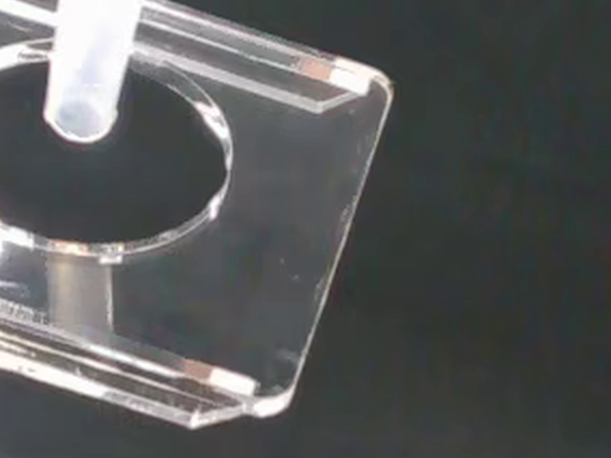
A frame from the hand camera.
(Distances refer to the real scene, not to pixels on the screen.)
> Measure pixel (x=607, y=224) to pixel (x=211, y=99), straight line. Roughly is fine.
About 12 inches
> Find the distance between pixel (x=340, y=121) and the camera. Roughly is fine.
About 9 inches
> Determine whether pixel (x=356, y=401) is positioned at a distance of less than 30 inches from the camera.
Yep
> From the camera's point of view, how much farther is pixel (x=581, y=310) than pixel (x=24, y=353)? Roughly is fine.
About 11 inches
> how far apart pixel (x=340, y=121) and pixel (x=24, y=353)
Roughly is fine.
About 3 inches
